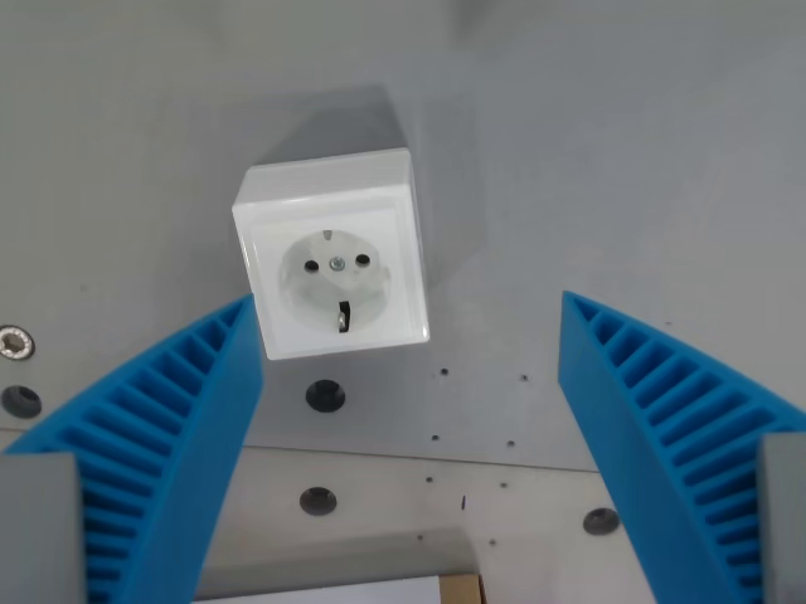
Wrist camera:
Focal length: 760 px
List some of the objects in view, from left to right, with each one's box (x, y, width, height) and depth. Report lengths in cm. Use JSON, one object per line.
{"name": "metal screw", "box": [0, 326, 34, 35], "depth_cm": 33.1}
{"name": "white power socket", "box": [233, 148, 196, 212], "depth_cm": 27.4}

